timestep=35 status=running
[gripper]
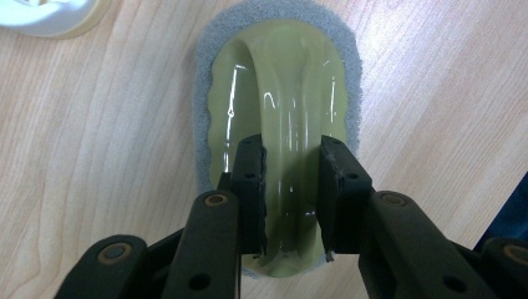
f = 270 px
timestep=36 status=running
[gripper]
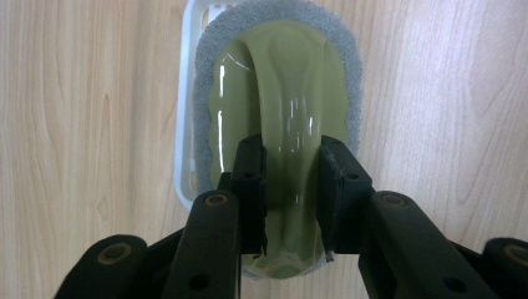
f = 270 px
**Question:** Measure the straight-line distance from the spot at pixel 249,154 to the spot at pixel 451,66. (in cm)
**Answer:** Straight line: 15.9 cm.

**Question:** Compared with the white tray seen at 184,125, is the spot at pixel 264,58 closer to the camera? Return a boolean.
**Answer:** true

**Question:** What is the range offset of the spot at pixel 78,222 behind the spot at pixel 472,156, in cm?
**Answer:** I'd say 7.9 cm.

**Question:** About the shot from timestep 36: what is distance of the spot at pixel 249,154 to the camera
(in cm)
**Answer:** It's about 9.1 cm away.

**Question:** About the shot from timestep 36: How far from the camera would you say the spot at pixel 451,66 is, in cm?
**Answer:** Somewhere near 17.2 cm.

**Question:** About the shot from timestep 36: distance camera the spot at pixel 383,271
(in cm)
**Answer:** Somewhere near 6.5 cm.

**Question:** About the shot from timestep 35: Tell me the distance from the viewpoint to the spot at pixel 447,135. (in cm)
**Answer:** Approximately 15.9 cm.

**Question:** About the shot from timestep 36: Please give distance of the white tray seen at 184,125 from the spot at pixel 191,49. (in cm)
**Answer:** My estimate is 5.9 cm.

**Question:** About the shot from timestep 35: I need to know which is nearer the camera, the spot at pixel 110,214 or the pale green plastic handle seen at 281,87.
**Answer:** Pretty sure it's the pale green plastic handle seen at 281,87.

